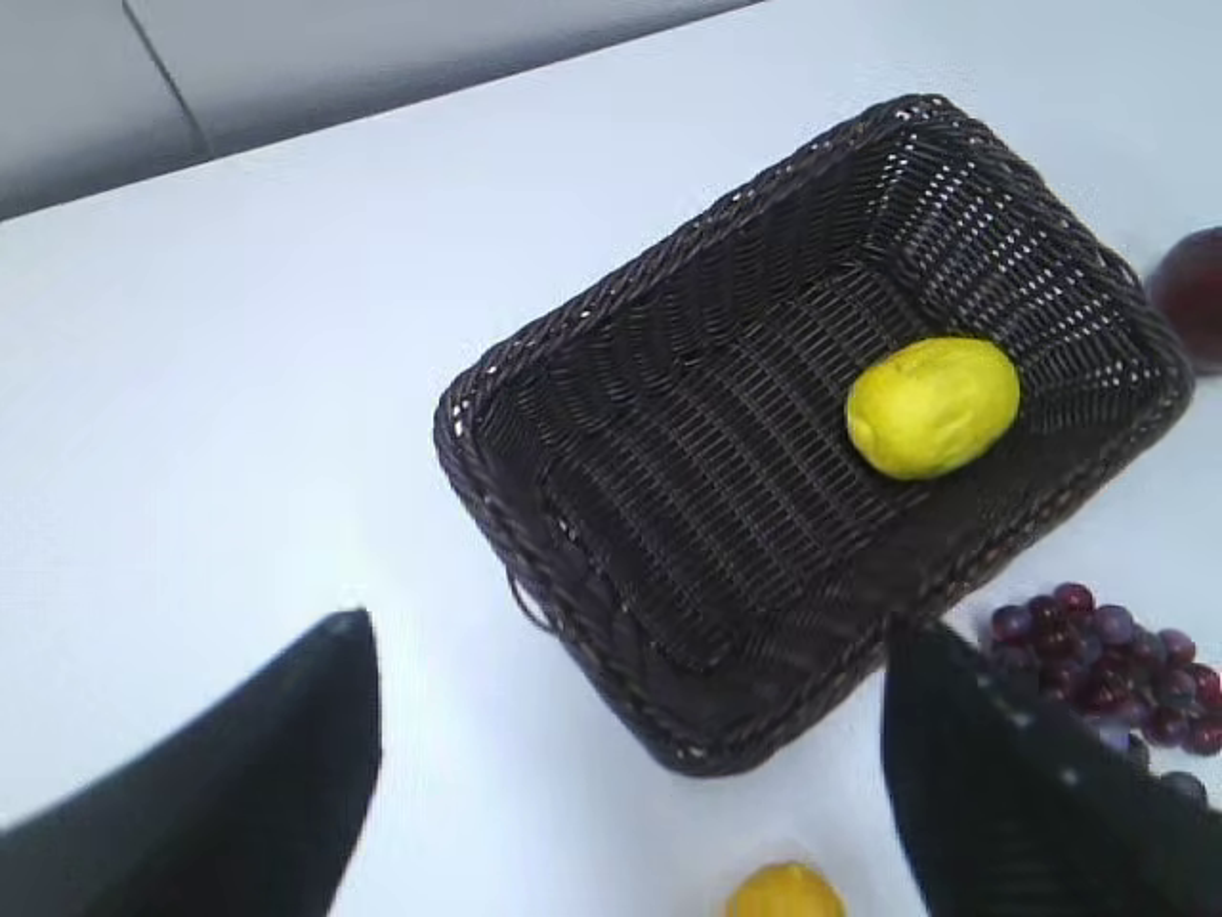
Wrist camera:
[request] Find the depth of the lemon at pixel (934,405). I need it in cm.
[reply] Approximately 46 cm.
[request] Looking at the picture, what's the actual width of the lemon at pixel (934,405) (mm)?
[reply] Approximately 89 mm.
